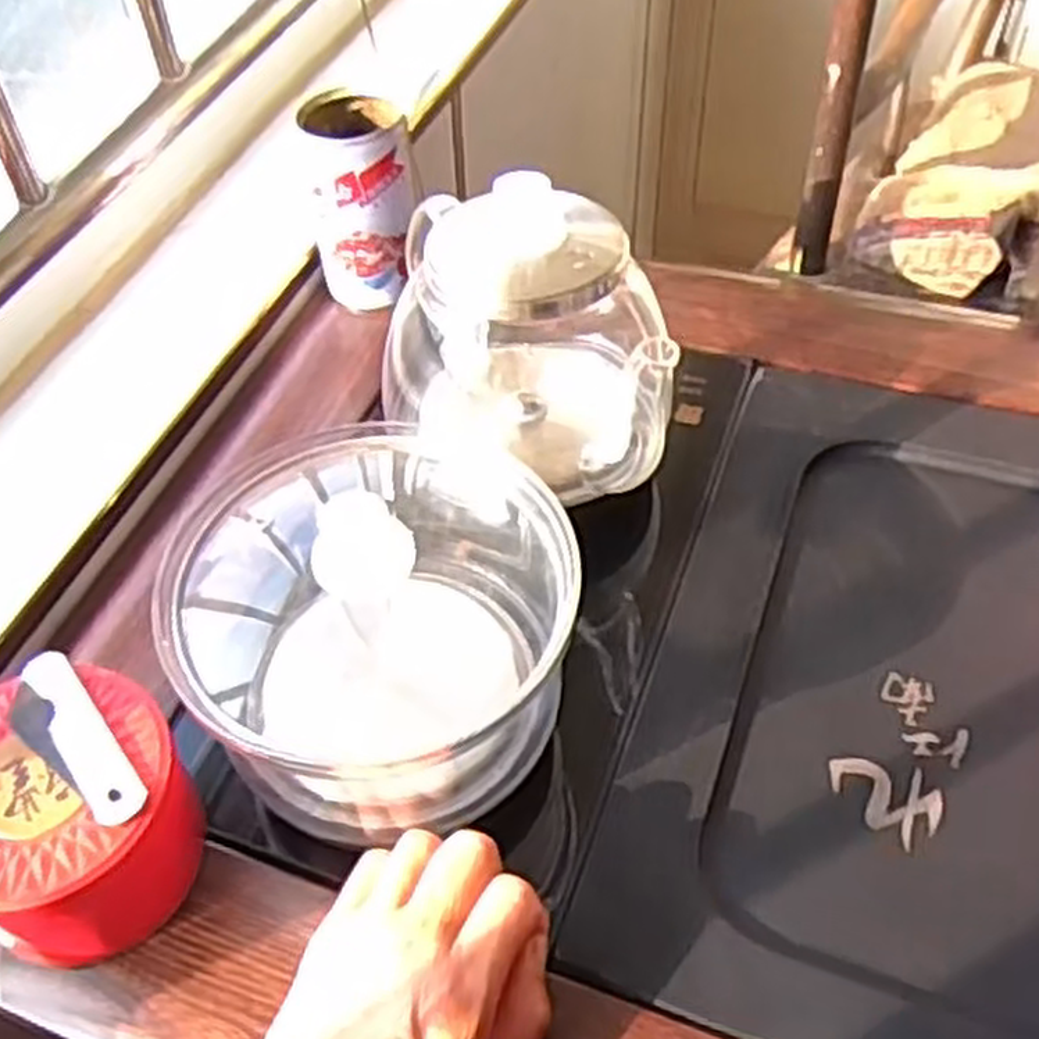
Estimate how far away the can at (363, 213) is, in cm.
66.8
